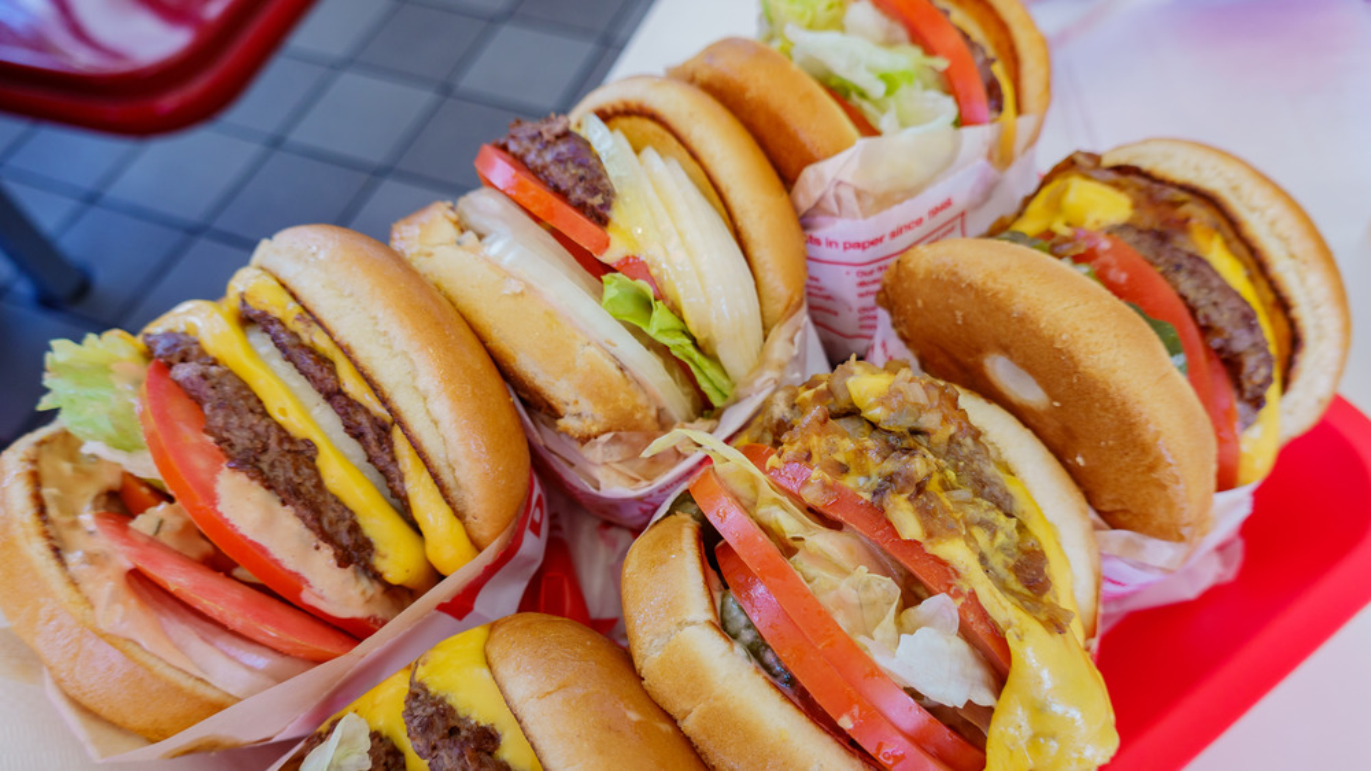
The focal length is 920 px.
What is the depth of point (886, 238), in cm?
28.0
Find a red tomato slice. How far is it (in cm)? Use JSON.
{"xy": [827, 627], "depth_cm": 18.7}
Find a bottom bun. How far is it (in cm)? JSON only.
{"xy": [710, 661], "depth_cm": 18.7}
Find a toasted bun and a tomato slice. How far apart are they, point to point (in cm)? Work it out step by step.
Toasted bun: pixel (1064, 376), depth: about 20.9 cm
Tomato slice: pixel (890, 543), depth: about 19.4 cm
Offset across the image: about 5.5 cm
Depth offset = 20.9 - 19.4 = 1.5 cm
Distance = sqrt(offset across the image^2 + depth offset^2) = sqrt(5.5^2 + 1.5^2) = 5.7 cm
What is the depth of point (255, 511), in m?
0.209
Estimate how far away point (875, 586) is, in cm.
19.6
